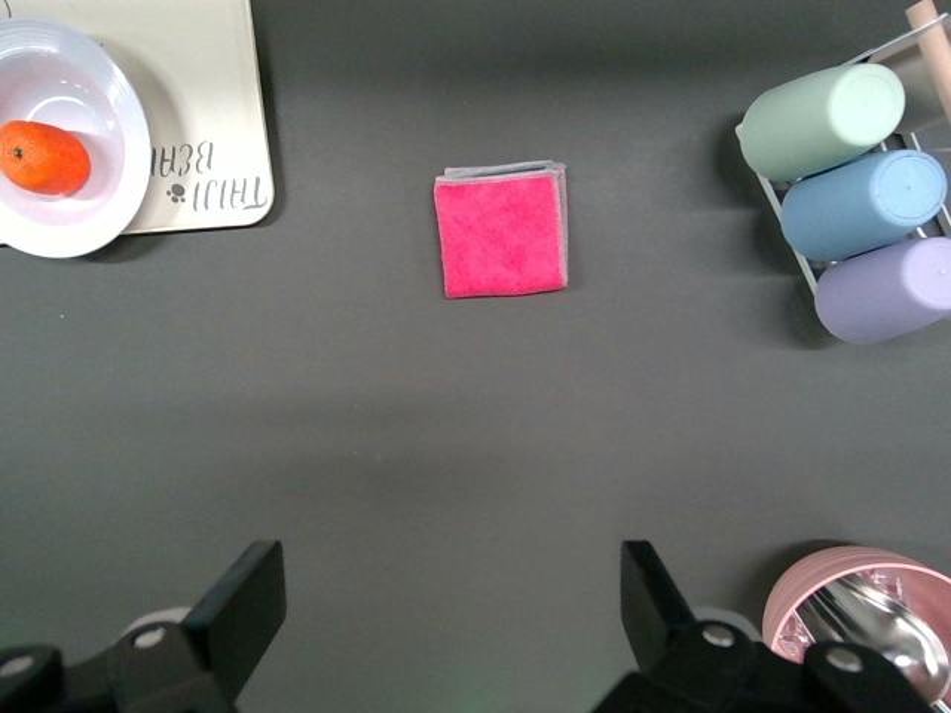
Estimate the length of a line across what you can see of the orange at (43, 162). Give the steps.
True size ~ 6.3 cm
Edges: (40, 192), (47, 126)
Apparent size = sqrt((47 - 40)**2 + (192 - 126)**2) = 66 px
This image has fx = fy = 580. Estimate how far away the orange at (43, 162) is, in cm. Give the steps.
Distance = focal length * true size / apparent size = 580 * 6.3 / 66 = 55.4 cm
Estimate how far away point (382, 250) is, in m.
0.580
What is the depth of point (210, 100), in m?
0.566
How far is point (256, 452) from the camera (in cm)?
63.6
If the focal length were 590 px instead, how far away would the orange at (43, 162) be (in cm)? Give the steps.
Distance = focal length * true size / apparent size = 590 * 6.3 / 66 = 56.3 cm
